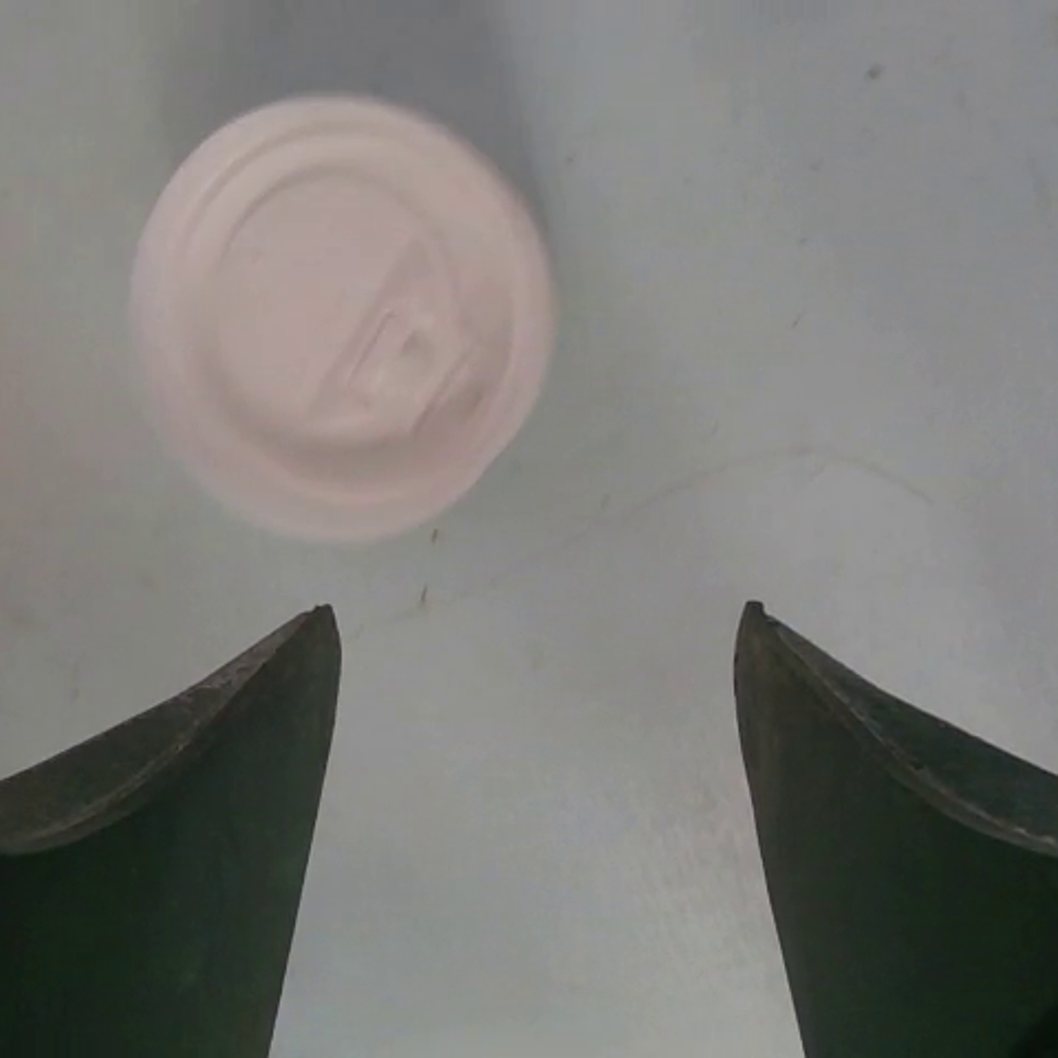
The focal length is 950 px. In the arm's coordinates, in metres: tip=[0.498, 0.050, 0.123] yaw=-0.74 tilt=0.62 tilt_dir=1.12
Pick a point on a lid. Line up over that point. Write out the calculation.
Lid: at (344, 298)
Spot straight below the gripper: (618, 471)
Error right in the image ≈ -0.062 m
Error up in the image ≈ 0.045 m
Image right, in the arm's axes = (cos(yaw), sin(yaw)) = (cos(-0.74), sin(-0.74)) = (0.738, -0.674)
Image up, in the arm's axes = (-sin(yaw), cos(yaw)) = (0.674, 0.738)
Move = error right × image right + error up × image up = -0.062 × (0.738, -0.674) + 0.045 × (0.674, 0.738) = (-0.015, 0.075) m
Target = tip + move = (0.498, 0.050) + (-0.015, 0.075) = (0.483, 0.125) m
Distance to move = √((-0.015)² + 0.075²) = 0.076 m
Lined up already (within 0.02 m)? 0.076 ≥ 0.02, so no
